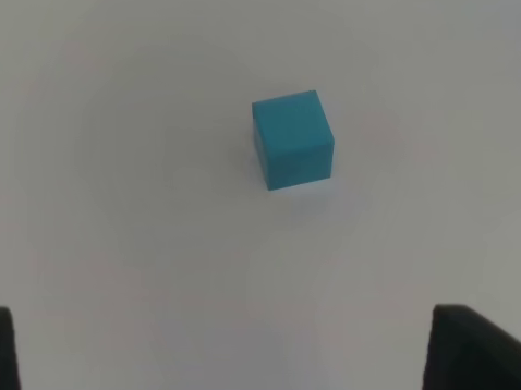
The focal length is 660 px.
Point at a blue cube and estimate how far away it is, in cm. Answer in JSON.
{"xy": [294, 141], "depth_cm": 38.1}
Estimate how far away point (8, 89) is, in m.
0.48
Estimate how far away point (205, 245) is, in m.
0.39
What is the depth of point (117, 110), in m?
0.46
